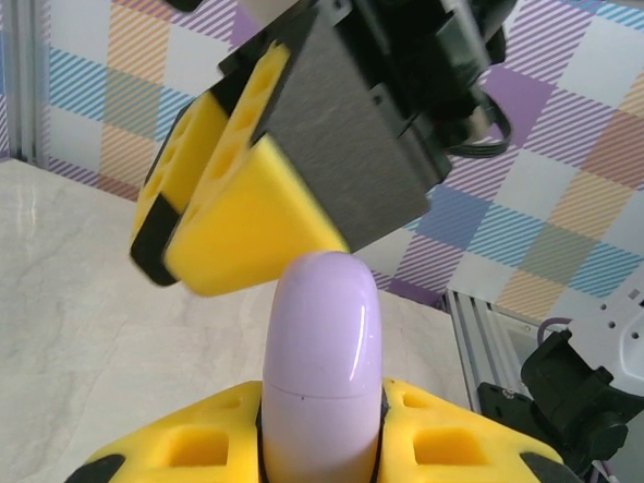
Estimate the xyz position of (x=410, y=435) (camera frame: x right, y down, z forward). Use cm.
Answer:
(1.3, 3.0, 6.5)

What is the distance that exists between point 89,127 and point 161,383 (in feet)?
1.606

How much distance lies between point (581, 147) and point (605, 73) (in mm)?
97

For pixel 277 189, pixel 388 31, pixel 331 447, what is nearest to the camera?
pixel 331 447

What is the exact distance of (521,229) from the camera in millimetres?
662

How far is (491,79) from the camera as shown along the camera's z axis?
57.5cm

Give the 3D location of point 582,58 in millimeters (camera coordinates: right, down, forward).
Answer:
(336, -236, 553)

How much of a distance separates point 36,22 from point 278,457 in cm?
76.0

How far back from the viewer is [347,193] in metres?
0.100

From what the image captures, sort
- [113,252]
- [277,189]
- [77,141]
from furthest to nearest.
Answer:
1. [77,141]
2. [113,252]
3. [277,189]

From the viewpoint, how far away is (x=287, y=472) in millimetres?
65

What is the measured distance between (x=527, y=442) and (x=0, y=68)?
0.795 m

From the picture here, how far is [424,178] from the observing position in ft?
0.407

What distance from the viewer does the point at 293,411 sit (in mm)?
64

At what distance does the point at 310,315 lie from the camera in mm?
68

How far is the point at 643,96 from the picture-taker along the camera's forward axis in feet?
1.845

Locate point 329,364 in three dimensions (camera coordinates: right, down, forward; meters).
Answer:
(0.001, 0.018, 0.064)

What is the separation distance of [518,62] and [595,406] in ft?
1.412

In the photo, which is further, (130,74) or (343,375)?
(130,74)

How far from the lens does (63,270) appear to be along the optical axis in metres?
0.471

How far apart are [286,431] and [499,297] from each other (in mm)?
723

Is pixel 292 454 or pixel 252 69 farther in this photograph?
pixel 252 69

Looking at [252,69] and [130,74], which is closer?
[252,69]
